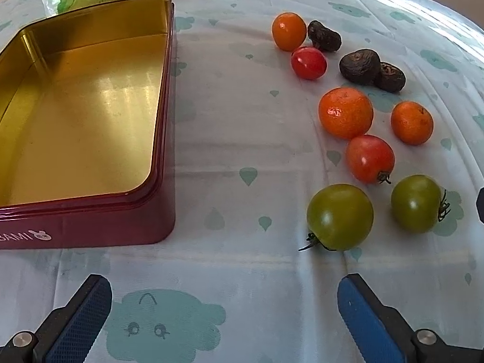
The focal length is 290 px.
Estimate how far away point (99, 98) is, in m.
0.221
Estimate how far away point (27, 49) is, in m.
0.237
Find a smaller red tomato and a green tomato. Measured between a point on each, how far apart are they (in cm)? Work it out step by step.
Smaller red tomato: pixel (307, 60), depth ≈ 22.0 cm
Green tomato: pixel (338, 214), depth ≈ 13.7 cm
Gap across the image ≈ 12.3 cm
Depth gap = 22.0 − 13.7 = 8.3 cm
Total distance = √(gap across the image² + depth gap²) = √(12.3² + 8.3²) = 14.8 cm
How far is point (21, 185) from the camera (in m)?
0.176
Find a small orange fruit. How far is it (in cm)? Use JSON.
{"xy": [346, 112], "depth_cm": 17.9}
